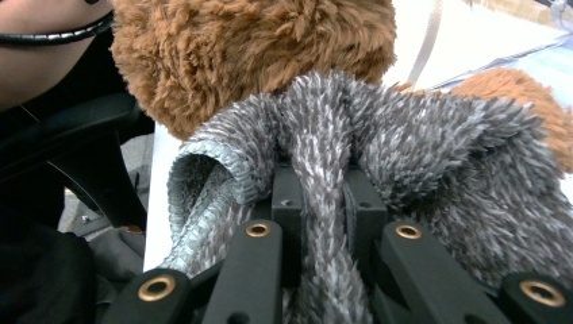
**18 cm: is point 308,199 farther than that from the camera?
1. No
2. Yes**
1

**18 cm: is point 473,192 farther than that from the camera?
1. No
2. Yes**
1

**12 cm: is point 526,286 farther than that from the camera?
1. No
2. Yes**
1

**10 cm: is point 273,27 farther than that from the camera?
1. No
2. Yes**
2

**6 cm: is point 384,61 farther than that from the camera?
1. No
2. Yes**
2

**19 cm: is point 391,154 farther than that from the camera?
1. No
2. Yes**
1

